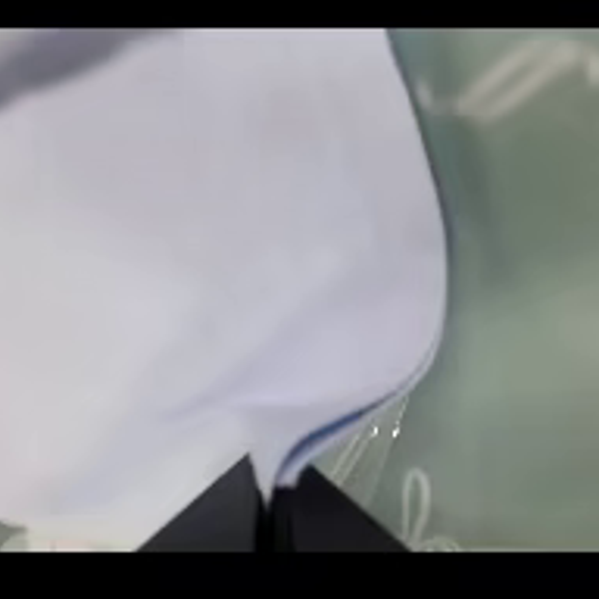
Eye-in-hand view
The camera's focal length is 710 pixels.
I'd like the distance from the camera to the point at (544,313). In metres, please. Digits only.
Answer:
0.170
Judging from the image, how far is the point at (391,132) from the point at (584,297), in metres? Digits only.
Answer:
0.057
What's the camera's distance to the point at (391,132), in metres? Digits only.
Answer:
0.165
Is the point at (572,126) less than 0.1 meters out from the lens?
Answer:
No.
